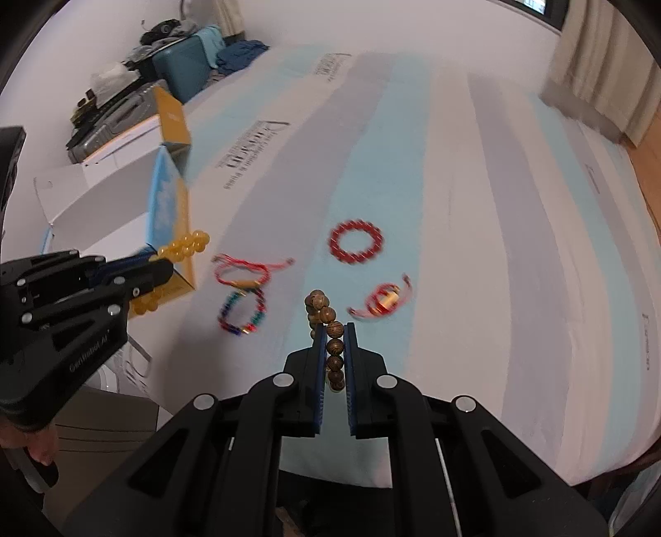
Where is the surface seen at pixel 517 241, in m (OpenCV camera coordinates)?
(0.312, -0.046, 0.356)

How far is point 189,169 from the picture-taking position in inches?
18.07

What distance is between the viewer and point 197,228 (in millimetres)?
373

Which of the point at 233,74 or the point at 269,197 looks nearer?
the point at 269,197

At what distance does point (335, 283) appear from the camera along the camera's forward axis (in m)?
0.327

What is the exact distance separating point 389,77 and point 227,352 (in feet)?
3.027

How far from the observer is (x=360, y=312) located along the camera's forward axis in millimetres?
307

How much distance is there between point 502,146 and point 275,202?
0.592 metres

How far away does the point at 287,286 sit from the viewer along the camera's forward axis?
32.4 centimetres

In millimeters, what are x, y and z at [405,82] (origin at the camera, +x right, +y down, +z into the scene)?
(230, -627, 664)

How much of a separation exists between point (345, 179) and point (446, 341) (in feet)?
1.009

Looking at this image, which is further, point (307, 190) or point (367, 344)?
point (307, 190)

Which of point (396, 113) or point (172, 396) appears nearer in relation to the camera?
point (172, 396)

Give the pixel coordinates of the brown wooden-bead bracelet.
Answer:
[331, 327]

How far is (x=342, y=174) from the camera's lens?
43.2 cm

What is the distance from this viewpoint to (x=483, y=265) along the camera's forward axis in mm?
334

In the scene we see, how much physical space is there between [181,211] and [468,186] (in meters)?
0.519

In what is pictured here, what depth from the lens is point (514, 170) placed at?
0.463m
